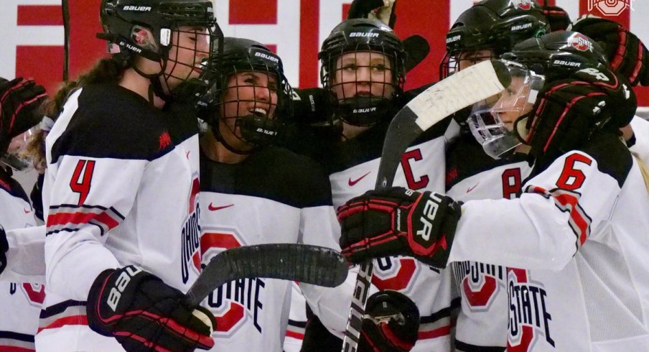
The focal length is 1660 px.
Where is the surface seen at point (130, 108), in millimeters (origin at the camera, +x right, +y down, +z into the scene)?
(-436, -152, 3725)

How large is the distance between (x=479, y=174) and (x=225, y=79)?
0.75 m

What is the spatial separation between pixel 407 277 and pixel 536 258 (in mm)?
1410

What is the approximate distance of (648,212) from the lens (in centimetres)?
359

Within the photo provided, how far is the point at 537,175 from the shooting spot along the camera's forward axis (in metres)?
3.49

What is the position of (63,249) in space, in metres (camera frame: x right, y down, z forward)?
(-0.54, 0.15, 3.44)

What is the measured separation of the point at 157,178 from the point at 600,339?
1.05 metres

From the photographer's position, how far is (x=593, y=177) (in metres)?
3.29

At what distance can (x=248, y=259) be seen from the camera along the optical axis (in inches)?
126

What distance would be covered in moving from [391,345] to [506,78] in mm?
1131

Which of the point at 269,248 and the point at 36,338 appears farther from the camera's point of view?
the point at 36,338

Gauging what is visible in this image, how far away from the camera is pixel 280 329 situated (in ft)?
15.0

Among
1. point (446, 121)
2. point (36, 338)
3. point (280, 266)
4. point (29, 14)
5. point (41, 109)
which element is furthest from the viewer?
point (29, 14)

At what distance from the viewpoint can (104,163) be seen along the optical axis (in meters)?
3.50

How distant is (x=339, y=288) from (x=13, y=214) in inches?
73.2

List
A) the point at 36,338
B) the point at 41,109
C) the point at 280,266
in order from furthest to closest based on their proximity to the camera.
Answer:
the point at 41,109 → the point at 36,338 → the point at 280,266

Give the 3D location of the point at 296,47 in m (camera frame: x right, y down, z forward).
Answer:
(-0.12, -0.53, 6.81)

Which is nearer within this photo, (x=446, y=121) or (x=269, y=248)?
(x=269, y=248)

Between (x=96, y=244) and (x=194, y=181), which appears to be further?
(x=194, y=181)

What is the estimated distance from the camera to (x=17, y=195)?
240 inches

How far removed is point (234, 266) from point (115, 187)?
1.36ft

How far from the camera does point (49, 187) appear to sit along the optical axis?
12.3 ft

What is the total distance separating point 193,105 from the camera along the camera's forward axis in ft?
14.2
